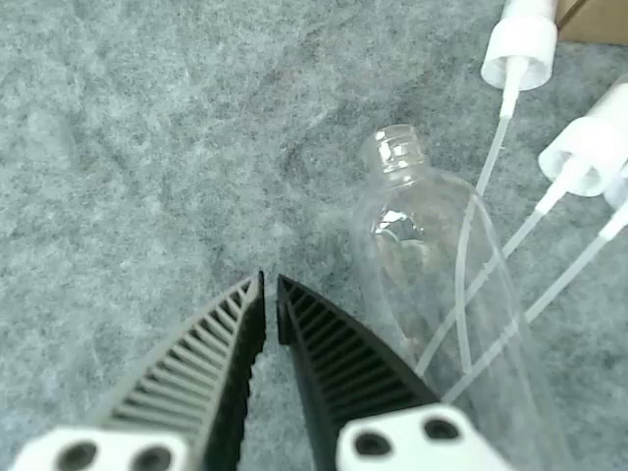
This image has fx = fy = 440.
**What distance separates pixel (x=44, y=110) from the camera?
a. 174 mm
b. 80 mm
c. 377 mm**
a.

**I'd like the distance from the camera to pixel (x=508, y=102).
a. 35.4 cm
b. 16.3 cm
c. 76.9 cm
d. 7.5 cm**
b.

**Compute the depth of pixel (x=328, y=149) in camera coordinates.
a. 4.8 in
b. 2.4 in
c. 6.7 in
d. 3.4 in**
c.

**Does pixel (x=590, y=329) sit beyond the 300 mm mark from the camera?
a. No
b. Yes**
a.

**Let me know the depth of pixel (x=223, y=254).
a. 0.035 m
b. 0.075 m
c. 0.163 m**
c.

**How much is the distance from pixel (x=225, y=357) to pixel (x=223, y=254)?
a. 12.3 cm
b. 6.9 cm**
b.

